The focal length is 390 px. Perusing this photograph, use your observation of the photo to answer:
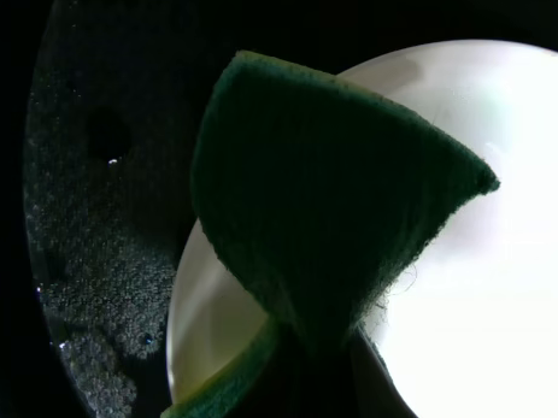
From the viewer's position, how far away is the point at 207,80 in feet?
0.423

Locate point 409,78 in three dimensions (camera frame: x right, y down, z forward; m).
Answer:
(0.043, -0.043, 0.126)

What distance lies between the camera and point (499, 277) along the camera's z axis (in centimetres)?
14.1

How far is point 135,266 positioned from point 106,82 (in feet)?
0.197

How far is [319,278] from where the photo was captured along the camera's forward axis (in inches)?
3.49

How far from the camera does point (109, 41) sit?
0.126 m

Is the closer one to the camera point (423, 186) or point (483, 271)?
point (423, 186)

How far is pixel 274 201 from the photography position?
0.089 metres

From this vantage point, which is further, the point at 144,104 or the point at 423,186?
the point at 144,104

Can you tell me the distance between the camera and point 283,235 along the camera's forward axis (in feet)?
0.293

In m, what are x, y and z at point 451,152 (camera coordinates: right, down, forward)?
(0.040, -0.013, 0.087)

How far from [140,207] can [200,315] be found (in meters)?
0.041

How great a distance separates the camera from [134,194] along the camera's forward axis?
134mm

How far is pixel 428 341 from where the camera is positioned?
14.4 cm

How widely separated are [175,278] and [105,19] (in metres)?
0.084

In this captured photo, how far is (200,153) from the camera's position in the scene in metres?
0.093

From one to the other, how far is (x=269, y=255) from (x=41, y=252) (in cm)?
8.7

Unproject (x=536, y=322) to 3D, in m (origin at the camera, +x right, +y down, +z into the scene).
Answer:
(0.102, 0.045, 0.144)

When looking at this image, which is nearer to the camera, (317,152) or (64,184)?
(317,152)

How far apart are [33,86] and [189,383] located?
0.107 m

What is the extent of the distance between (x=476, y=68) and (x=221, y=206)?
95 mm
